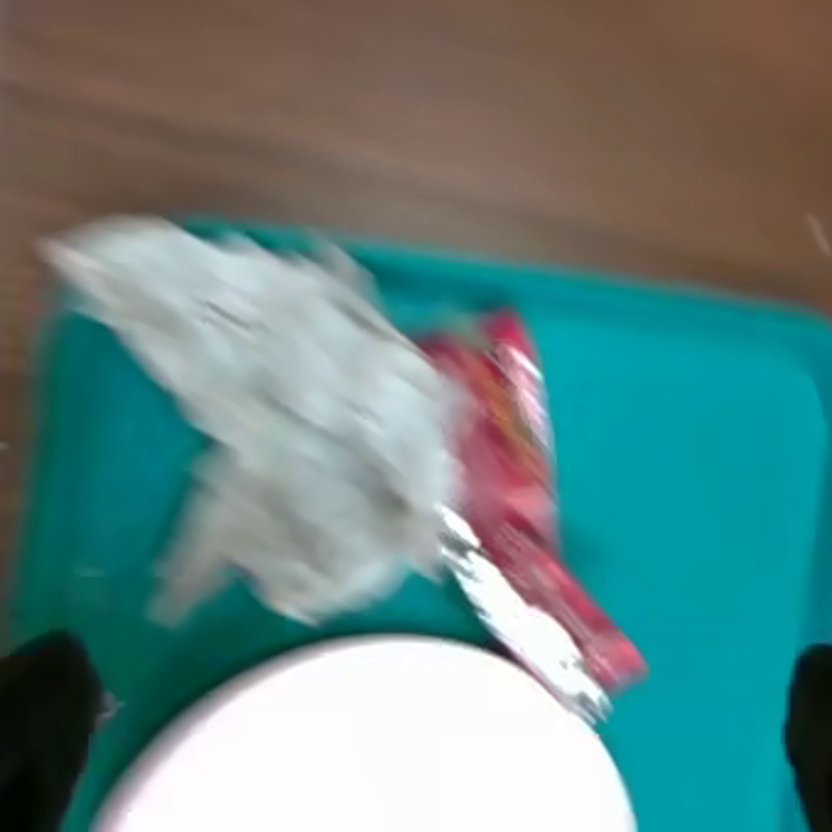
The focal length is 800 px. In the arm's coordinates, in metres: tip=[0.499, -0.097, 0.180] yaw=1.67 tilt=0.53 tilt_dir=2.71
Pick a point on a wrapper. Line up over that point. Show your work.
Wrapper: pixel (514, 501)
Spot straight below the gripper: (291, 496)
Offset right in the picture ≈ 0.077 m
Offset up in the picture ≈ -0.005 m
Picture right, in the arm's axes = (cos(yaw), sin(yaw)) = (cos(1.67), sin(1.67)) = (-0.099, 0.995)
Picture up, in the arm's axes = (-sin(yaw), cos(yaw)) = (-0.995, -0.099)
Move = offset right × picture right + offset up × picture up = 0.077 × (-0.099, 0.995) + (-0.005) × (-0.995, -0.099) = (-0.003, 0.077) m
Goal = tip + move = (0.499, -0.097) + (-0.003, 0.077) = (0.496, -0.020) m
Distance to move = √((-0.003)² + 0.077²) = 0.077 m
Lined up already (within 0.02 m)? 0.077 ≥ 0.02, so no
